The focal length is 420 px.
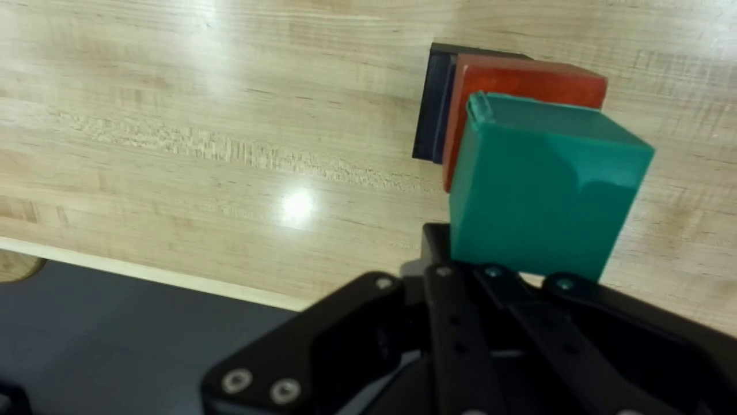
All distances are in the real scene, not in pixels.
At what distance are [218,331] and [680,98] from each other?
5.948 feet

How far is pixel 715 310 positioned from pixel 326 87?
0.369m

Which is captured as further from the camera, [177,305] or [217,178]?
[177,305]

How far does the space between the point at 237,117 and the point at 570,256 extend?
0.979 feet

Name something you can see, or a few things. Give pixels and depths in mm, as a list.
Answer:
- green block (547,202): 121 mm
- red block (530,80): 147 mm

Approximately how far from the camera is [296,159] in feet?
1.186

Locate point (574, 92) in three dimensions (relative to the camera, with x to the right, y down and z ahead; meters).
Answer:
(0.071, -0.040, 0.146)

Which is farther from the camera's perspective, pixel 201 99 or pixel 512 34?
pixel 201 99

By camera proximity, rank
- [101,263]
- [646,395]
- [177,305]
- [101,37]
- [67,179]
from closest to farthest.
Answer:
[646,395], [101,37], [67,179], [101,263], [177,305]

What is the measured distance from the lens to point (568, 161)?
4.56 inches

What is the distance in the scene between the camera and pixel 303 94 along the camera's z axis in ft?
1.103

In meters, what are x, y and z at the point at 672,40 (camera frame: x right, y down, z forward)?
(0.199, -0.110, 0.278)

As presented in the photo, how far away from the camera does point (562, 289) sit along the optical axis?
118 mm

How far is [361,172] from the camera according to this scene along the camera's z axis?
356 mm

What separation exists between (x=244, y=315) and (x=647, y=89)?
166.4 cm

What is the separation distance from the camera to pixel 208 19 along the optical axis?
1.064ft

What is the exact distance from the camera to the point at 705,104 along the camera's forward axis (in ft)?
0.953

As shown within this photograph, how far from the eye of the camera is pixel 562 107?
0.474ft
